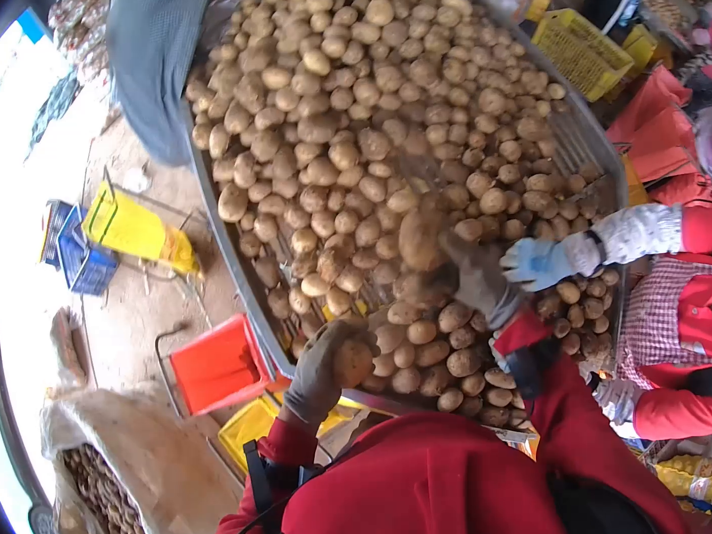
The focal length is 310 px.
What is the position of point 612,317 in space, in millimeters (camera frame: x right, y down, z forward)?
(626, 129, 568)

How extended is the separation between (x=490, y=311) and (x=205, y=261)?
1546 mm

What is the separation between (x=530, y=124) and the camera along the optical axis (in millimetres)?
569

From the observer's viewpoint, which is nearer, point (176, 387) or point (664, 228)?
point (664, 228)

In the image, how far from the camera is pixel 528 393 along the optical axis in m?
0.324

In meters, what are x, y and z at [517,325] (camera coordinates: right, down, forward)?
(0.215, 0.080, 0.372)

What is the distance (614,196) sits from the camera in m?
0.605

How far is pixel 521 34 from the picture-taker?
0.673 m

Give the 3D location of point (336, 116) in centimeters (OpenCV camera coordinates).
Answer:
(-5.2, -32.6, 62.4)

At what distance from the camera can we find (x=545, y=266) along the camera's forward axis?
49.3 cm

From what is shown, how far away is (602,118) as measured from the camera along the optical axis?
1.681 m

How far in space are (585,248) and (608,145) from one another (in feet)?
1.396

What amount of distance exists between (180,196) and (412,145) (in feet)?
5.023

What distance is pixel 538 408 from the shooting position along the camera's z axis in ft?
1.075

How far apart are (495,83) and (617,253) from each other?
0.496m

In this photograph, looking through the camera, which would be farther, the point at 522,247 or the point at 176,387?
the point at 176,387

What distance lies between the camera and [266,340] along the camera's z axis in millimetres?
588

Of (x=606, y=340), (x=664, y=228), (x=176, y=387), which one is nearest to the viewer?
(x=664, y=228)

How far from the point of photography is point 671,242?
34.7 centimetres

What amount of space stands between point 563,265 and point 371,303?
0.391 meters

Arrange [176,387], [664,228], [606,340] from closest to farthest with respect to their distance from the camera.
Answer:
[664,228] → [606,340] → [176,387]

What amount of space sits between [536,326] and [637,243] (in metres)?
0.304
